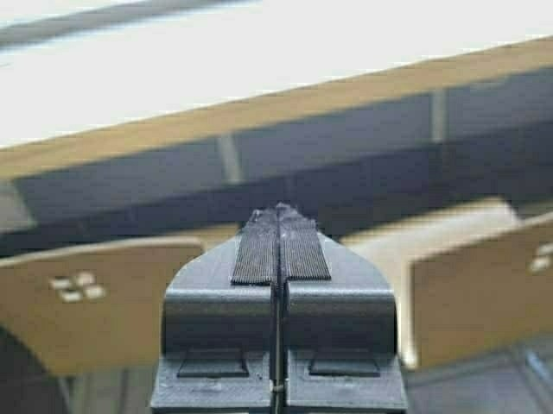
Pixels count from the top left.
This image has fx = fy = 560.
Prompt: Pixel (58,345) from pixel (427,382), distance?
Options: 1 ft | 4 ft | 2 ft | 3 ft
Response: 3 ft

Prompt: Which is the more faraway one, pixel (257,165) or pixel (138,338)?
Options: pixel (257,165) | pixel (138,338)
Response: pixel (257,165)

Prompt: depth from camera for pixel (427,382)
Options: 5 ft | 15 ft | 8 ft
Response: 5 ft

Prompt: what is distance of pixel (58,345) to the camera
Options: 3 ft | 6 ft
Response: 3 ft

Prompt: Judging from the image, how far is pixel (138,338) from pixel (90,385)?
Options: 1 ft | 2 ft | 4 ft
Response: 2 ft

